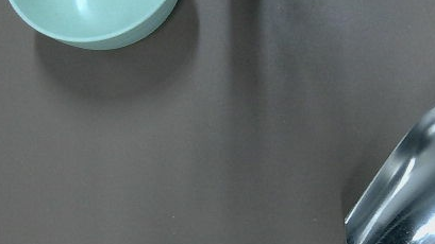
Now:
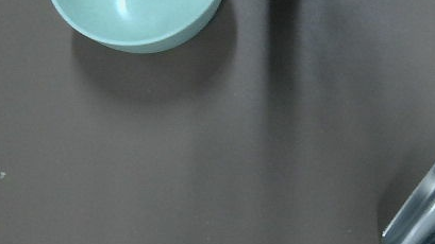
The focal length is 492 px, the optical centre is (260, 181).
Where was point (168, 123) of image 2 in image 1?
[132, 119]
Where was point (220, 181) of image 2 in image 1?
[185, 175]
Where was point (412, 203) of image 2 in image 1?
[374, 187]
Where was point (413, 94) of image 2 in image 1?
[374, 82]
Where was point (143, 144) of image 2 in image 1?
[107, 141]
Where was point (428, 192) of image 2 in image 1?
[390, 176]
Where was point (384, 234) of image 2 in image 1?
[347, 221]
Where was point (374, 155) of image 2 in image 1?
[338, 143]
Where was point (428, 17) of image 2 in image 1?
[387, 5]
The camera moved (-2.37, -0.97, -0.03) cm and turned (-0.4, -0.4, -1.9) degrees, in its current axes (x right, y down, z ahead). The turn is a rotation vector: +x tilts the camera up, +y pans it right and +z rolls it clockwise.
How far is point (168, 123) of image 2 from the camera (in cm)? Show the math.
In image 1: (132, 119)
Lens distortion: small
Without the rotation = (132, 119) rotated by (0.4, 0.4, 1.9) degrees = (138, 111)
Parallax in x = 138 - 168 = -30 px
Pixels from centre = 138 - 260 = -122 px
Depth = (focal length * move right - pixels from centre * move ahead) / parallax = (492 * (-2.37) - (-122) * (-0.03)) / (-30) = (-1166.04 - 3.66) / (-30) = -1169.7 / (-30) = 39.0 cm
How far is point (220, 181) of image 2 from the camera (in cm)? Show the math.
In image 1: (185, 175)
Lens distortion: small
Without the rotation = (185, 175) rotated by (0.4, 0.4, 1.9) degrees = (189, 169)
Parallax in x = 189 - 220 = -31 px
Pixels from centre = 189 - 260 = -71 px
Depth = (focal length * move right - pixels from centre * move ahead) / parallax = (492 * (-2.37) - (-71) * (-0.03)) / (-31) = (-1166.04 - 2.13) / (-31) = -1168.17 / (-31) = 37.7 cm
